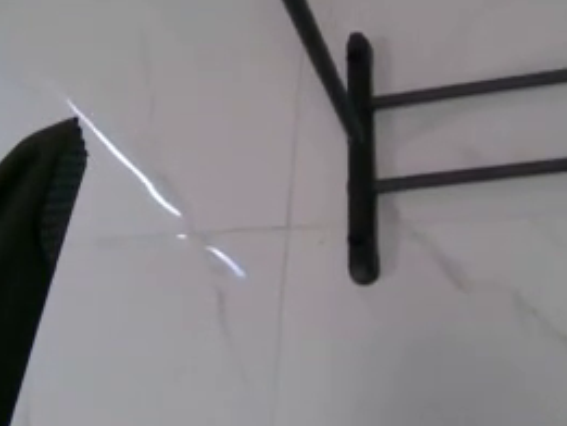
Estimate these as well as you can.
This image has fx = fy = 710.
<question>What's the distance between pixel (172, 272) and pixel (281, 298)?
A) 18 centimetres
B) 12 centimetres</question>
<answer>A</answer>
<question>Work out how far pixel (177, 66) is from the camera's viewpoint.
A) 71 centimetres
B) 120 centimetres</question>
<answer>B</answer>
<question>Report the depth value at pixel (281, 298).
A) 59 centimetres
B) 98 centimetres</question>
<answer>B</answer>
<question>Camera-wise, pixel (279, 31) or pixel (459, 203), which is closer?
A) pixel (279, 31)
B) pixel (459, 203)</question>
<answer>B</answer>
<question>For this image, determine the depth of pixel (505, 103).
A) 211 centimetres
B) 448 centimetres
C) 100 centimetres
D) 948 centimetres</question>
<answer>C</answer>
